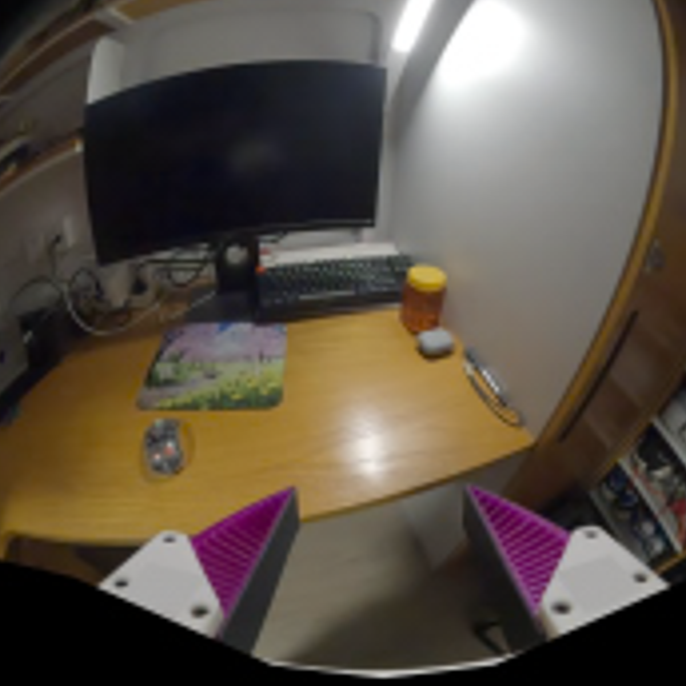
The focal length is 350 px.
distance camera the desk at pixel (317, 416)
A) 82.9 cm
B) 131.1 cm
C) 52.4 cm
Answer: C
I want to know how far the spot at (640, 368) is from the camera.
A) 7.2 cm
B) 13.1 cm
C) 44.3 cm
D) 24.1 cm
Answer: C
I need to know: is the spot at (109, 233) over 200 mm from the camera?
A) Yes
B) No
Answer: A
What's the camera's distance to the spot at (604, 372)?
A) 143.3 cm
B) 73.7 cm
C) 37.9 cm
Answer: C
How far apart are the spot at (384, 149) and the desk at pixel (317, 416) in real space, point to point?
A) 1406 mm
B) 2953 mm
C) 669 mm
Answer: C
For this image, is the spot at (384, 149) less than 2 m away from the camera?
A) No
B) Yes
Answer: B
